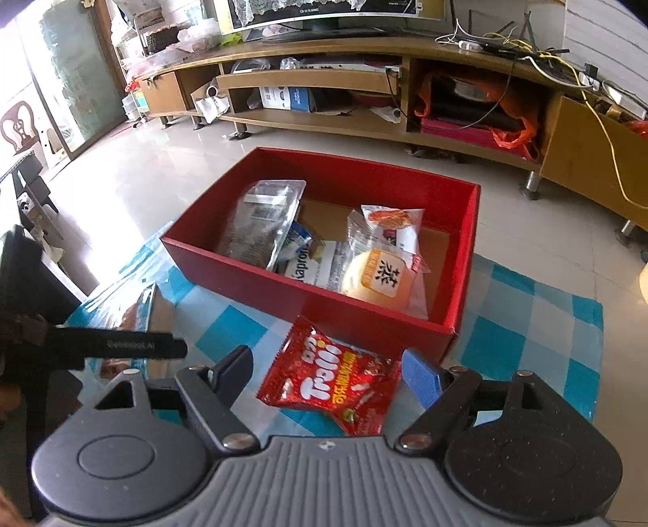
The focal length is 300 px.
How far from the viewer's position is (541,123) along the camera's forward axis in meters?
0.608

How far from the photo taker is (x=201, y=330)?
11.19 inches

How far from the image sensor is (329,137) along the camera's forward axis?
1.023m

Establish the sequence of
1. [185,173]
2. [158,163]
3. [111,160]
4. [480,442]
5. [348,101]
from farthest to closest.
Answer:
[111,160] > [158,163] > [185,173] > [348,101] > [480,442]

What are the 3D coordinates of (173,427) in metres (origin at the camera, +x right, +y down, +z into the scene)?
(-0.034, 0.032, 0.056)

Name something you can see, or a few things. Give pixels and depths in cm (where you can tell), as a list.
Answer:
- dark chair (24,284)
- red Trolli gummy bag (332,389): 22.0 cm
- clear pack (263,223)
- red box (308,300): 22.9 cm
- low wooden TV stand (587,138)
- blue-and-white checked cloth (527,324): 24.9 cm

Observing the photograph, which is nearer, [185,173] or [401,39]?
[401,39]

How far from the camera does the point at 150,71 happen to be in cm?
107.5

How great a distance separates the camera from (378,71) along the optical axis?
635 mm

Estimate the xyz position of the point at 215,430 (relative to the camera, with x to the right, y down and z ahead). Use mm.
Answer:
(-25, 33, 59)

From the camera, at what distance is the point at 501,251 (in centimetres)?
64.4

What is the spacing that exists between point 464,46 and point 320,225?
2.264 ft

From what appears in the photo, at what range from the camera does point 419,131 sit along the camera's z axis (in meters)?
0.767

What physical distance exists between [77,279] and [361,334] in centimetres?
106.8

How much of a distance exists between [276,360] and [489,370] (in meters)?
0.183

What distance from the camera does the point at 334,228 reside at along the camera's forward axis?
1.152ft

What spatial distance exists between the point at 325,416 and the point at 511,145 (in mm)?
749
